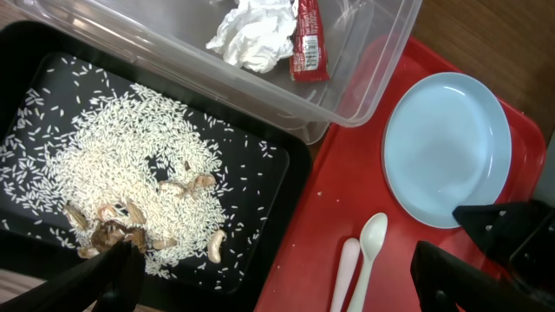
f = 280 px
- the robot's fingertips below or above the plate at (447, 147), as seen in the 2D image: below
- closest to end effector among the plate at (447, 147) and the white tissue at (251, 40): the white tissue
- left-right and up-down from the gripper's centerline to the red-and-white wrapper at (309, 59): right 3 centimetres, then up 4 centimetres
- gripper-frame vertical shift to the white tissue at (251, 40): up 5 centimetres
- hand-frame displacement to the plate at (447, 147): right 22 centimetres, then down 7 centimetres, then forward 25 centimetres
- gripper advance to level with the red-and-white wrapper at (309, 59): 22 centimetres
